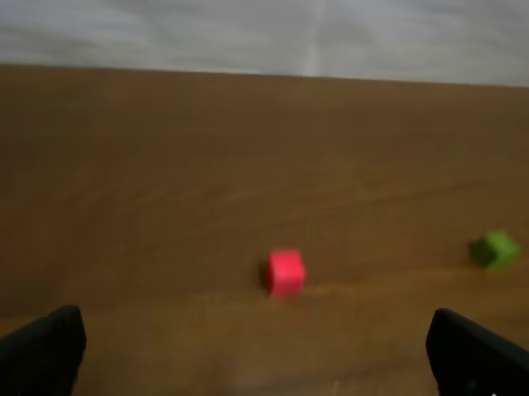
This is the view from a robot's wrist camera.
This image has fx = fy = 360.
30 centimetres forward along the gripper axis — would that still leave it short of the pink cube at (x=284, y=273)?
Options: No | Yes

No

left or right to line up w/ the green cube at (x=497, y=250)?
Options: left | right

right

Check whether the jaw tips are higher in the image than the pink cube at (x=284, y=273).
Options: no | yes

no

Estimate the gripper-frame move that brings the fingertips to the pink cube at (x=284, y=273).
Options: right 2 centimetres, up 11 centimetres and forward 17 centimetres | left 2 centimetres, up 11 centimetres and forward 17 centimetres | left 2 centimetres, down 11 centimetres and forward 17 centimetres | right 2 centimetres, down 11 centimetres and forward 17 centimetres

right 2 centimetres, down 11 centimetres and forward 17 centimetres

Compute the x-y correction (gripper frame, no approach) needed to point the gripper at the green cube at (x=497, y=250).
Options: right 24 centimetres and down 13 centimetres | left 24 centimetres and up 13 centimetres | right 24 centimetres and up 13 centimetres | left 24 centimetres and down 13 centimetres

right 24 centimetres and down 13 centimetres

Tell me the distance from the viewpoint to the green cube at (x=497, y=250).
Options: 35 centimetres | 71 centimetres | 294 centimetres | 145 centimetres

35 centimetres

